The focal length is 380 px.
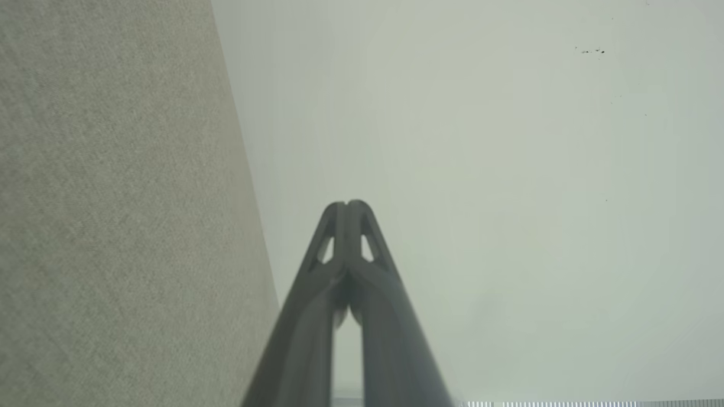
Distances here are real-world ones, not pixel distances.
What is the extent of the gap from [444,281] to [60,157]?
0.826 meters

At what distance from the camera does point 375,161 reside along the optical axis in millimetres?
689

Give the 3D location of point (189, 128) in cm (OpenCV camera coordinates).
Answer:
(-13.2, -5.7, 28.3)

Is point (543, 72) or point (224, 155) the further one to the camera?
point (543, 72)

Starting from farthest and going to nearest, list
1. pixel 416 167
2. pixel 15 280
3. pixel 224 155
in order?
pixel 416 167 → pixel 224 155 → pixel 15 280

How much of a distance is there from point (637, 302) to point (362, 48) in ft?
3.041

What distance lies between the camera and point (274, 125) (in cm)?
64.5

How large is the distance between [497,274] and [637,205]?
320mm

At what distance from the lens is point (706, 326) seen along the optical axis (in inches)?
35.31

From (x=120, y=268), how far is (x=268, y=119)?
466 mm

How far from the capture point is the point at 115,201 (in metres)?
0.204

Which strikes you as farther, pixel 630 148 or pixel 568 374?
pixel 568 374

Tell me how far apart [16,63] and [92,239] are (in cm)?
8.8

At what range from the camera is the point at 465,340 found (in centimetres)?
105.0

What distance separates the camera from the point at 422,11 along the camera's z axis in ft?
1.727

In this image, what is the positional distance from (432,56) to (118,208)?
0.493m

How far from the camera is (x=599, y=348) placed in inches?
38.60

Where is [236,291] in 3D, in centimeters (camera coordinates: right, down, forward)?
(-12.9, 9.0, 38.8)

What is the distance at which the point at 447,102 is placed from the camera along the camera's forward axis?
615 mm

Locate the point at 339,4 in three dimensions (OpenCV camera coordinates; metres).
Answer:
(-0.033, -0.287, 0.523)

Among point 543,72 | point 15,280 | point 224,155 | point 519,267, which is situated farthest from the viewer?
point 519,267

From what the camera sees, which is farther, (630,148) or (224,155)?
(630,148)

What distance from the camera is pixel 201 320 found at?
30.9 centimetres
